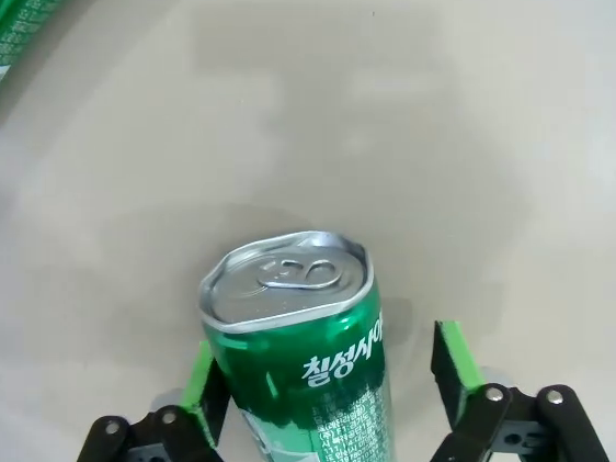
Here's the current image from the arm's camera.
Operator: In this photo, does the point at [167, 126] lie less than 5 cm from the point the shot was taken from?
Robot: No.
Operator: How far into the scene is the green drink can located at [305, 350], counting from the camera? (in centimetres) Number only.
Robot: 10.0
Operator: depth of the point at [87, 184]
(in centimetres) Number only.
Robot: 12.1
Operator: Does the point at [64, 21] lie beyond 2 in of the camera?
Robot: Yes.
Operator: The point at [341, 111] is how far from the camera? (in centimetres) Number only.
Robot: 11.9
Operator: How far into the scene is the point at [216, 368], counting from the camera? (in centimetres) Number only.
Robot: 12.2
